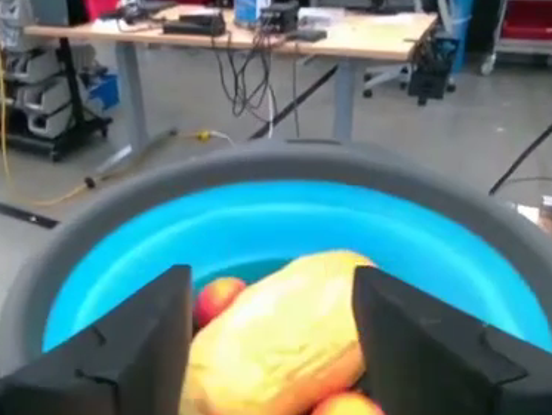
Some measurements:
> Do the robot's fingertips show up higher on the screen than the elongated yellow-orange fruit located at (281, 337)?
Yes.
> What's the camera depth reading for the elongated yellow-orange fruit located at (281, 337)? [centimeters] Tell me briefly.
I'd estimate 18.2 centimeters.
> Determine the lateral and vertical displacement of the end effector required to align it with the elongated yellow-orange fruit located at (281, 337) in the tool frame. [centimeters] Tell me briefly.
The move is 0.9 centimeters right and 5.3 centimeters down.
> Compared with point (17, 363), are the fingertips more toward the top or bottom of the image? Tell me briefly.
The fingertips are closer to the top edge than point (17, 363).
